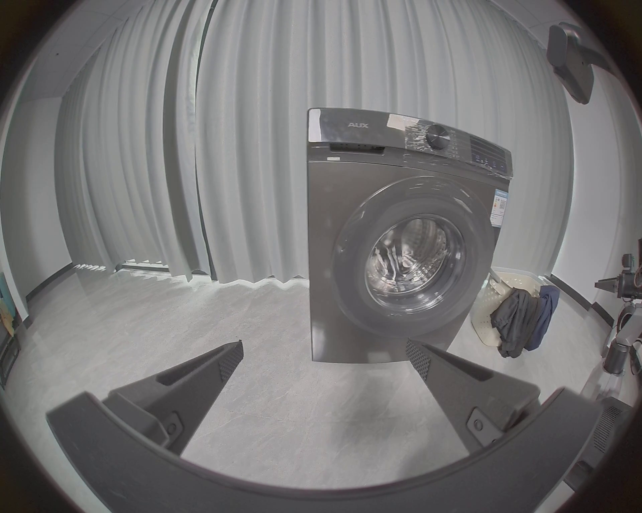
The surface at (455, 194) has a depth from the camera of 34.6 centimeters.
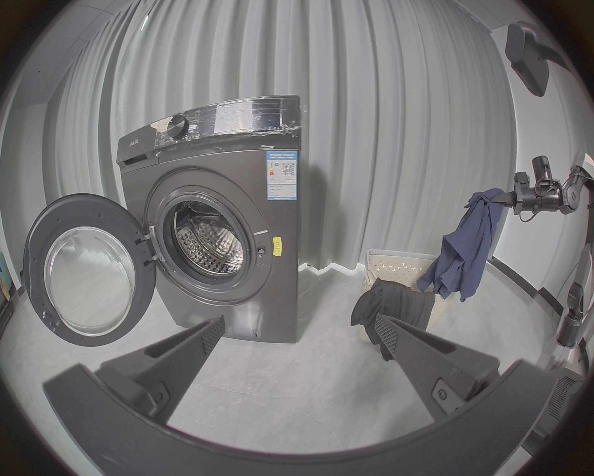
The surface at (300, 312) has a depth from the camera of 79.4 centimeters.
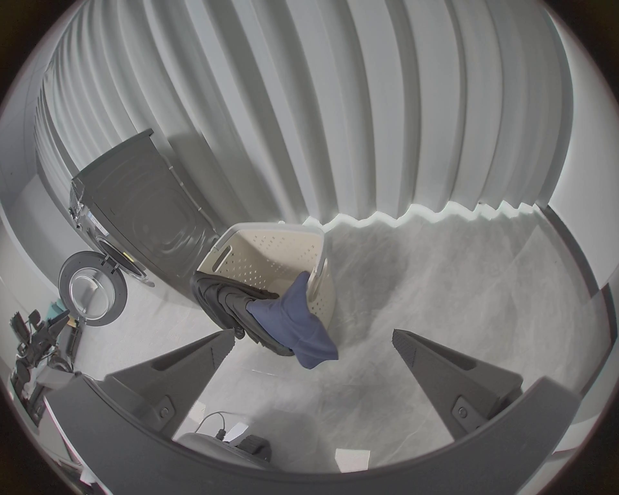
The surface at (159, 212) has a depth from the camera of 54.7 centimeters.
